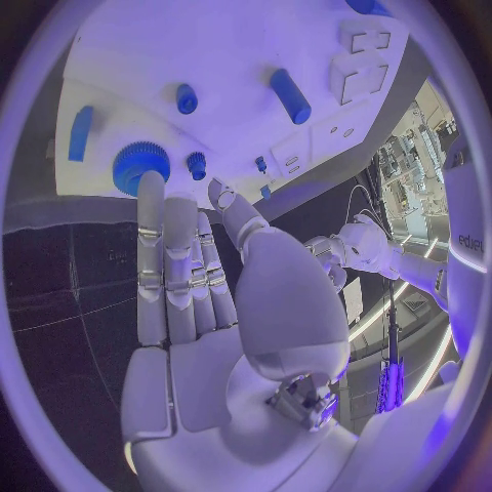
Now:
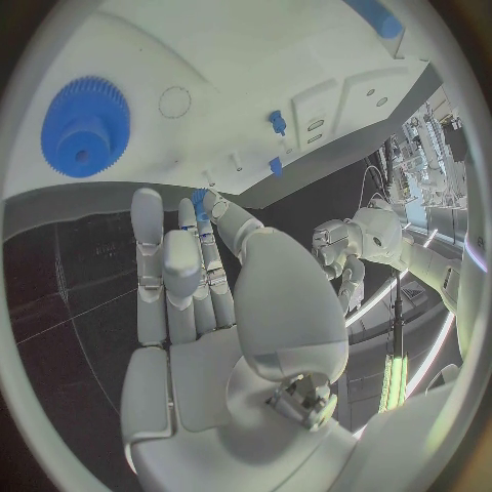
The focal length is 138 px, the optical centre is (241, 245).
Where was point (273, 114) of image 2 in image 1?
[257, 159]
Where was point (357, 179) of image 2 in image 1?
[347, 197]
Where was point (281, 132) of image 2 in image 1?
[263, 171]
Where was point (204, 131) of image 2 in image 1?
[212, 173]
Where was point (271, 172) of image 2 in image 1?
[262, 197]
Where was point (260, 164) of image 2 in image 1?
[253, 190]
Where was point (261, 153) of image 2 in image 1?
[253, 183]
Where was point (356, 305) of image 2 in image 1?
[355, 318]
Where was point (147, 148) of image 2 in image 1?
[175, 182]
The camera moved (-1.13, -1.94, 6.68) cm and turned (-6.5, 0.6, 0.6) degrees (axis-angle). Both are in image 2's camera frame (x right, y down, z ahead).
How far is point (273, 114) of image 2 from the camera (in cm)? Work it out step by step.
Match in image 1: (257, 159)
Lens distortion: too large to triangulate
Estimated depth ≈ 11.6 cm
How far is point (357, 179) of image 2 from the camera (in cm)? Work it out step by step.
Match in image 1: (347, 197)
Lens distortion: too large to triangulate
Estimated depth ≈ 50.9 cm
